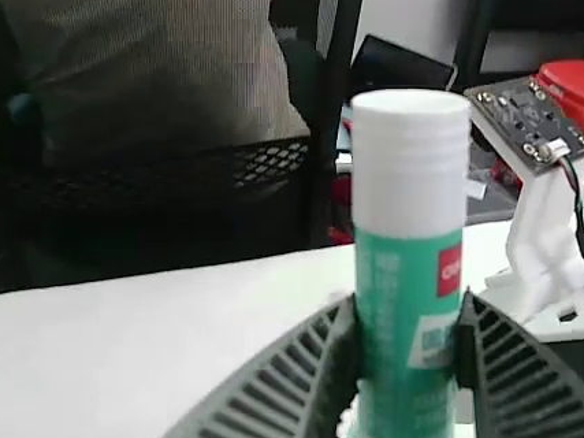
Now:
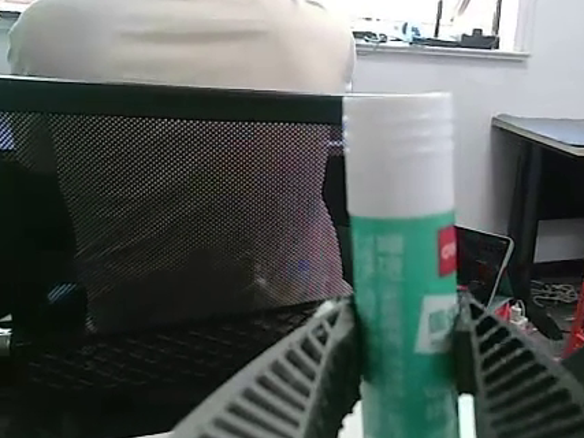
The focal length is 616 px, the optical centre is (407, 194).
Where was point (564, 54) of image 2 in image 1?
out of view
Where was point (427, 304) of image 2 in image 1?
moved
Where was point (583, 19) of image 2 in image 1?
out of view
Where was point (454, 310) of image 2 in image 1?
on the gripper
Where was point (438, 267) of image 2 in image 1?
moved
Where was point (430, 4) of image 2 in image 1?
out of view
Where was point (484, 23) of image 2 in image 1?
out of view
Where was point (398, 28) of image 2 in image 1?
out of view
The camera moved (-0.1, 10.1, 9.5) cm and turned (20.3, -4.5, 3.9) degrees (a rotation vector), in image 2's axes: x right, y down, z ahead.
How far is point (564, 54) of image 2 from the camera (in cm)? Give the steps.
In image 1: out of view, so can't triangulate
Estimated depth ≈ 236.7 cm
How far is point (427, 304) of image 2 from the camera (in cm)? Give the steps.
In image 1: it moved, so can't triangulate
Estimated depth ≈ 11.3 cm
